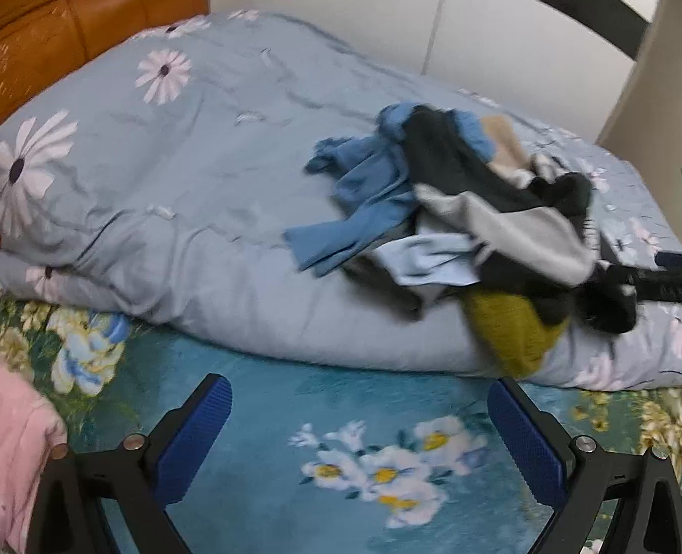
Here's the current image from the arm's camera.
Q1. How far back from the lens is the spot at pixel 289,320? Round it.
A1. 14 inches

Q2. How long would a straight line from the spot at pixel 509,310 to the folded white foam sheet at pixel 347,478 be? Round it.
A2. Not in frame

